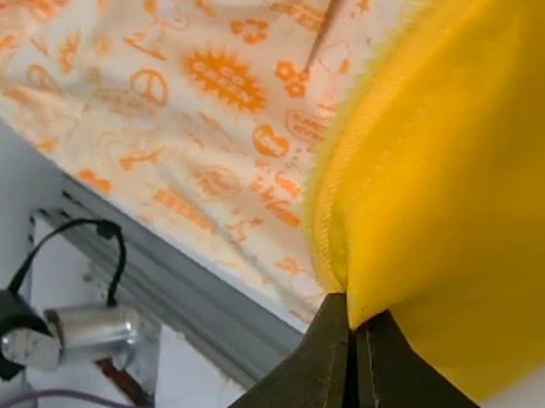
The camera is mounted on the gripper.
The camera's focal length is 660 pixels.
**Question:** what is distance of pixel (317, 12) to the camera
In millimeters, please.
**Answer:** 476 mm

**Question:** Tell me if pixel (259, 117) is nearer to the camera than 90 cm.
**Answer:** yes

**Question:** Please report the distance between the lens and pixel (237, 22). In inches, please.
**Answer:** 19.6 in

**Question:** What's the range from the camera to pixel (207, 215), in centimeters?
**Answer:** 53.7 cm

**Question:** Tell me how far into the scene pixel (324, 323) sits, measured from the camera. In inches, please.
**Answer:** 4.8 in

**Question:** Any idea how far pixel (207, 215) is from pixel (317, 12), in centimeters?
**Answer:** 18.1 cm

